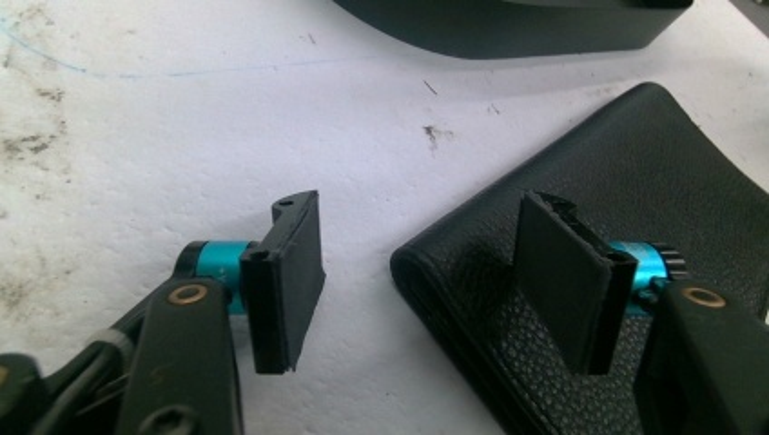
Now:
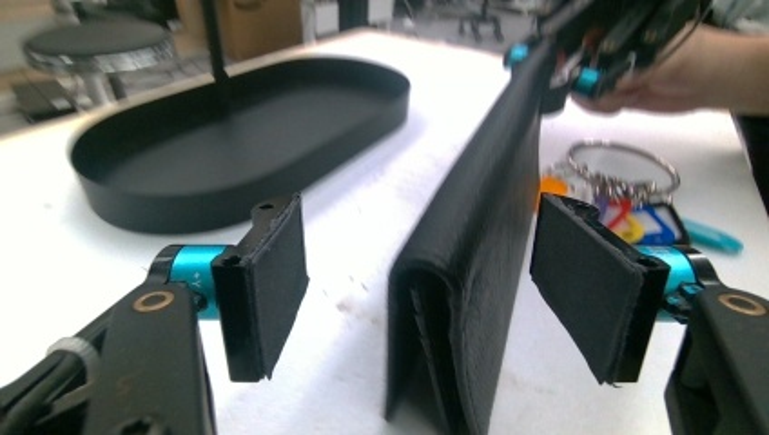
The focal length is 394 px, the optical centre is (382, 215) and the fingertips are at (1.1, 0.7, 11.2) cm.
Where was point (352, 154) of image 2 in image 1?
[581, 52]
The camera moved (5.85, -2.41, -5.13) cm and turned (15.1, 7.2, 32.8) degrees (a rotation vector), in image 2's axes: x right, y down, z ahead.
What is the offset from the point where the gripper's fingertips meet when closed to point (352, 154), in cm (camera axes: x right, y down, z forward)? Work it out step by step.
Match in image 1: (581, 52)
Lens distortion: small
Without the rotation = (581, 52) rotated by (-15.1, -7.2, -32.8) degrees = (434, 106)
Shift in x = 434 - 352 = 82 px
Pixels from centre = 434 - 382 = 52 px
Depth = (focal length * move right - pixels from centre * move ahead) / shift = (394 * 5.85 - 52 * (-5.13)) / 82 = (2304.9 - (-266.76)) / 82 = 2571.66 / 82 = 31.4 cm
Right of the camera = (x - centre x) * depth / focal length = (352 - 382) * 31.4 / 394 = -2.4 cm
Down from the camera = (y - centre y) * depth / focal length = (154 - 215) * 31.4 / 394 = -4.9 cm
Offset = (right, down, depth) - fingertips = (-2.4, -4.9, 31.4) - (1.1, 0.7, 11.2) = (-3.5, -5.6, 20.2) cm
Would closing now pinch that exact spot? no
